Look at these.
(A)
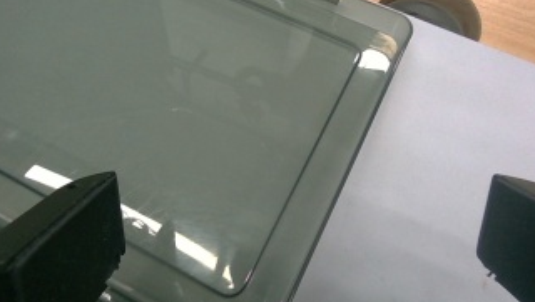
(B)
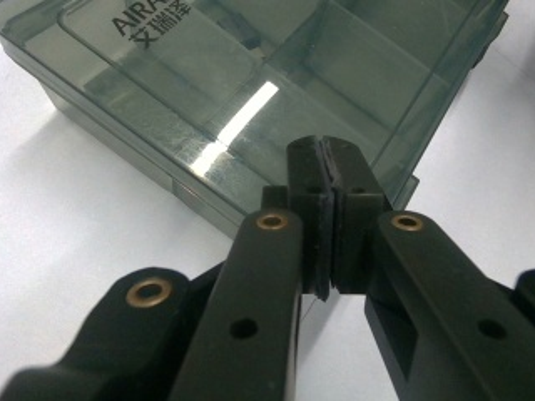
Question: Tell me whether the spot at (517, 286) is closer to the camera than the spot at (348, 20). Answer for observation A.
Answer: yes

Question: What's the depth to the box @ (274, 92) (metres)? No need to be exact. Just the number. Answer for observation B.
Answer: 0.13

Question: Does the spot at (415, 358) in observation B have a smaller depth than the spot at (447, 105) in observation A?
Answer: yes

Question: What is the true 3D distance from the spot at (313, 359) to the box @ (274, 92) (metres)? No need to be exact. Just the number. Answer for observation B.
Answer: 0.10

